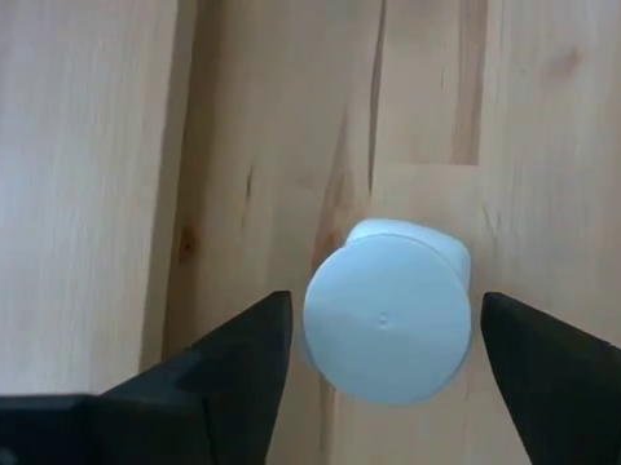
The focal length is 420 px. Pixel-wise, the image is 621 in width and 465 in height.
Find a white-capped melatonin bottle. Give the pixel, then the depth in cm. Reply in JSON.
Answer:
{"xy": [388, 317], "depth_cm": 10.1}

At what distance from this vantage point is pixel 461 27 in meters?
0.176

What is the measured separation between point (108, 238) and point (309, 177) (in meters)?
0.084

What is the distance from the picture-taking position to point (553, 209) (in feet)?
0.533

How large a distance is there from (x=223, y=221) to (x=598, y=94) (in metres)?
0.171

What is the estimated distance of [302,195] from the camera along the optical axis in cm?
19.1

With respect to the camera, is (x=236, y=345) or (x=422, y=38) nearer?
(x=236, y=345)

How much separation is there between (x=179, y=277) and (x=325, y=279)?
120mm

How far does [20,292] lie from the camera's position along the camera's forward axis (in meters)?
0.172

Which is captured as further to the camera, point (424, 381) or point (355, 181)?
point (355, 181)

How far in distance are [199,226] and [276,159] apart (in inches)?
1.90

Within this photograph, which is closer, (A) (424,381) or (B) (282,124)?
(A) (424,381)

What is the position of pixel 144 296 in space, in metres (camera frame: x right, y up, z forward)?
(-0.061, -0.024, 0.160)

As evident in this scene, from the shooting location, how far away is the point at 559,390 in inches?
2.70

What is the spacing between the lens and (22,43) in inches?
6.99

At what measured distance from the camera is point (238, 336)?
0.258 ft

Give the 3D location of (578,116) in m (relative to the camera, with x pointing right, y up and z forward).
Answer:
(0.110, 0.048, 0.161)

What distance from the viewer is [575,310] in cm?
15.9
